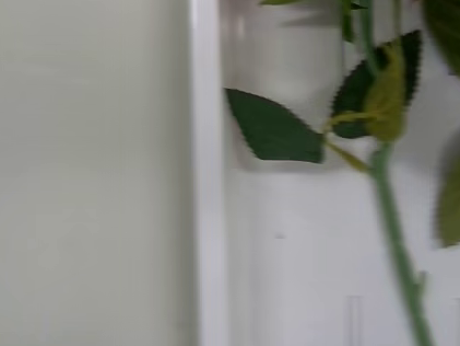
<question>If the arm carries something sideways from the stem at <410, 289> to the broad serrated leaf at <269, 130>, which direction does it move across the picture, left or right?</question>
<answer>Left</answer>
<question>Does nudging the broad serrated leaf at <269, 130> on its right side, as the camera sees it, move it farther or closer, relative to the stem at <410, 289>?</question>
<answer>Farther</answer>
